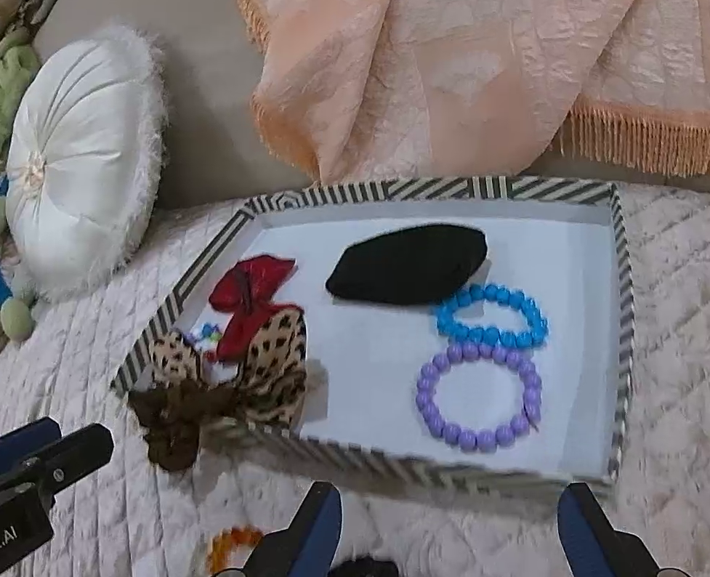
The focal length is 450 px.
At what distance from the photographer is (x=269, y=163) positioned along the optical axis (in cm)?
55.8

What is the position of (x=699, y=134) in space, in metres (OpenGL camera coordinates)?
(0.262, 0.143, -0.268)

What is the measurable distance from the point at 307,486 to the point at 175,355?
5.37 inches

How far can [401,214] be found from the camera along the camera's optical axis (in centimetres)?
37.6

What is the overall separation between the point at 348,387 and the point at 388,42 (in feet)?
1.026

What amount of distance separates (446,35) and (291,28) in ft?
0.480

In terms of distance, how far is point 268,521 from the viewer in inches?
8.40

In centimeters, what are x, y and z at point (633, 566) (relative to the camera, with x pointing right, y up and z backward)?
(5.2, -5.2, -6.1)

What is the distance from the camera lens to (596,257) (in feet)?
0.906

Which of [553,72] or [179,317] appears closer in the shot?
[553,72]

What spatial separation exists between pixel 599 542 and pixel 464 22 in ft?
1.248

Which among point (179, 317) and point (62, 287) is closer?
point (179, 317)

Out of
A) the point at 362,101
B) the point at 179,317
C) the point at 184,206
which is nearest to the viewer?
the point at 179,317

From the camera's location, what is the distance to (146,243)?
1.896ft

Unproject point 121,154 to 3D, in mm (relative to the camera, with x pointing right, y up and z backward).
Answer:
(-283, 171, -472)

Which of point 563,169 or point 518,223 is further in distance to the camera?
point 563,169

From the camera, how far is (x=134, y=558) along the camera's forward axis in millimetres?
220

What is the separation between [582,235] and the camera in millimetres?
297

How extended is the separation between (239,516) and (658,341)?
26.1 cm

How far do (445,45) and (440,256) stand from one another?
0.209 m

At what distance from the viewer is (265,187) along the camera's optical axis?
58.8 centimetres

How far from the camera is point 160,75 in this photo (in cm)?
50.1

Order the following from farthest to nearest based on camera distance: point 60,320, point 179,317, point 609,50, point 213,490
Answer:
1. point 60,320
2. point 179,317
3. point 609,50
4. point 213,490
